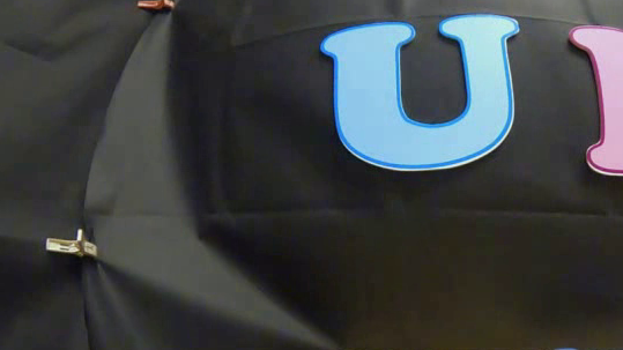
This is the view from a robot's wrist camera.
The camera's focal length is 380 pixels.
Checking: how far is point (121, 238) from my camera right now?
0.603m.

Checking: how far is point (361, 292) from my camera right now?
0.599m.

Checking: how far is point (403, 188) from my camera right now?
0.580m.

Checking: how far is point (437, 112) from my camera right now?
0.568m.

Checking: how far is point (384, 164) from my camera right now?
0.590m.

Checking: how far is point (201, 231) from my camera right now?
0.708m.

